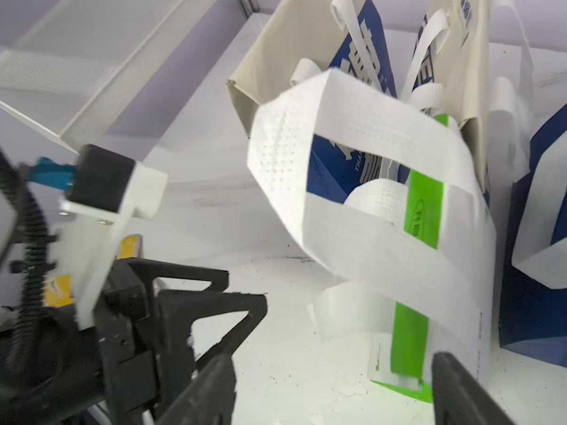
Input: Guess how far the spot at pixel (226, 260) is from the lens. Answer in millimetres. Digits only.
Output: 483
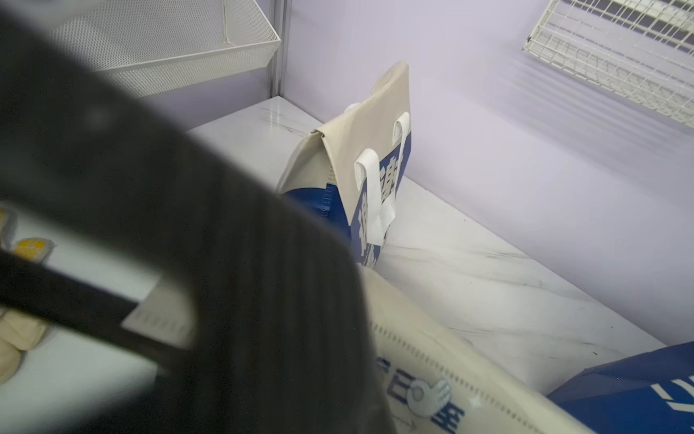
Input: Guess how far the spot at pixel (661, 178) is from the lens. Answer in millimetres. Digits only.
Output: 402
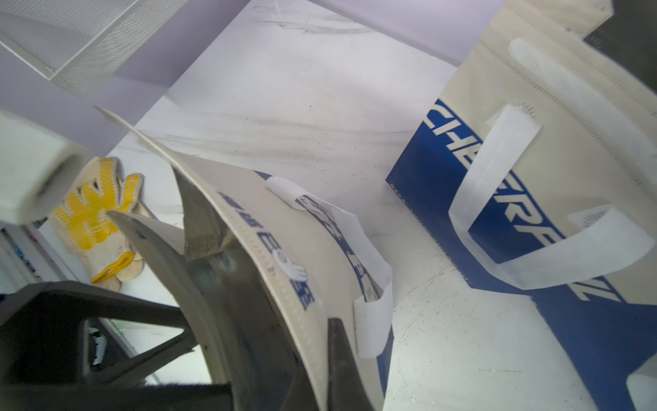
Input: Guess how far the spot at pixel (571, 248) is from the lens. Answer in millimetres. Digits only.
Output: 152
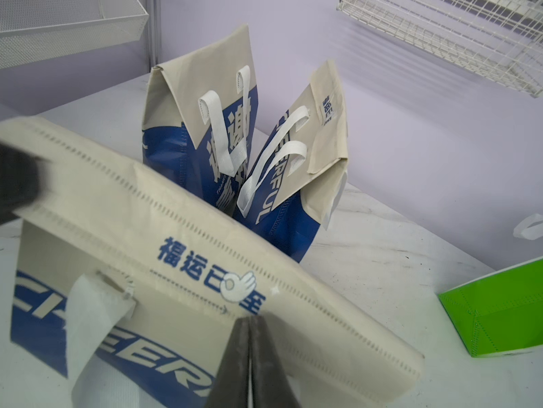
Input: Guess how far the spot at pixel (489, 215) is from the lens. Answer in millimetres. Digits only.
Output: 560
